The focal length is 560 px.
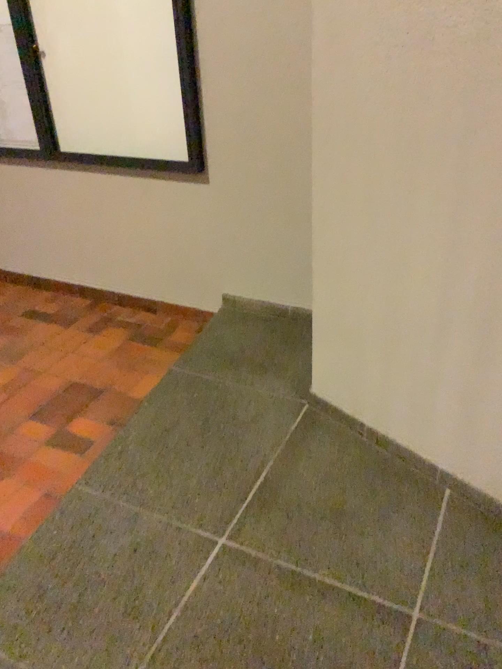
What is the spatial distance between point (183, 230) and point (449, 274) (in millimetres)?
1737

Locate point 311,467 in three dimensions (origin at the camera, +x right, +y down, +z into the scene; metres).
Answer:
(0.21, 0.49, 1.95)

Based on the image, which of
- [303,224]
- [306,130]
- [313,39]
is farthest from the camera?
[303,224]

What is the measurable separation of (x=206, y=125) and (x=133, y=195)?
631 mm

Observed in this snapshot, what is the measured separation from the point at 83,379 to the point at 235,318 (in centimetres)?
81

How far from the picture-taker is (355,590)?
1524 mm

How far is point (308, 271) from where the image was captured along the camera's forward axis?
2770 mm

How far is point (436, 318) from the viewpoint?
1.64 meters

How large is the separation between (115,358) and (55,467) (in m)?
0.80

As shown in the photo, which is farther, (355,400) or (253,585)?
(355,400)

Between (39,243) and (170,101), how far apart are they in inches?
56.1

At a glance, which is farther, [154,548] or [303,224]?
[303,224]

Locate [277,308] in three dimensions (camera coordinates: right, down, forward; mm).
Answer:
(142, -98, 2902)

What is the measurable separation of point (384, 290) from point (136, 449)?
3.50 ft

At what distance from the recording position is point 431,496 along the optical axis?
1.80m

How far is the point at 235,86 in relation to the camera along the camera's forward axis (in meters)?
2.46

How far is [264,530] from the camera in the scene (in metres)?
1.72

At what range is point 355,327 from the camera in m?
1.92

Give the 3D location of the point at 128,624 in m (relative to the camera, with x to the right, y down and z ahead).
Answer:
(-0.32, 0.79, 1.48)

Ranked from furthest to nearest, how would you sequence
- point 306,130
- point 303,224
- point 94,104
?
point 94,104
point 303,224
point 306,130

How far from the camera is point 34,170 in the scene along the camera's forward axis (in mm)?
3268

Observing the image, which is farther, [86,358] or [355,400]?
[86,358]

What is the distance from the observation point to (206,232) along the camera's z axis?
9.55 feet
